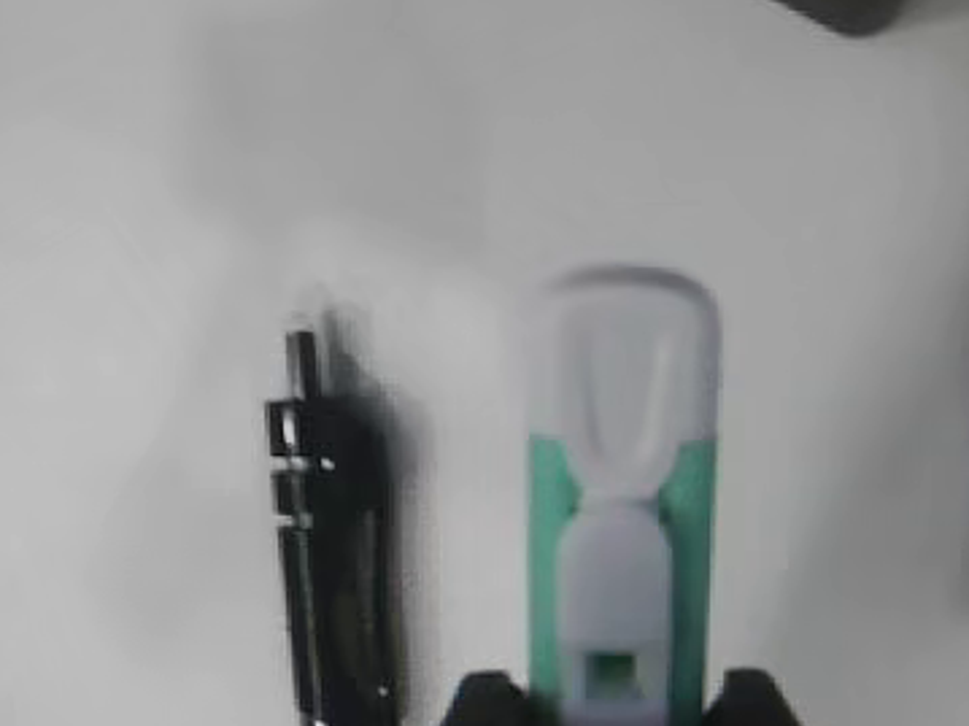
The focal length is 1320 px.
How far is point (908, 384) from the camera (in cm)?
17.3
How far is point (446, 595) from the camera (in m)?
0.184
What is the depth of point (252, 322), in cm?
18.1
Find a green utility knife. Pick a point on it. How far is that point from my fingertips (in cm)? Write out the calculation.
Where the fingertips would meet: at (609, 710), depth ≈ 12.1 cm
Green utility knife: at (624, 336), depth ≈ 10.2 cm
Ahead = object depth − fingertip depth = 10.2 − 12.1 = -1.9 cm
Right of the fingertips ≈ 0.1 cm
Down from the fingertips ≈ -3.3 cm
Straight-line distance = √(ahead² + right² + down²) = √((-1.9)² + 0.1² + (-3.3)²) = 3.8 cm
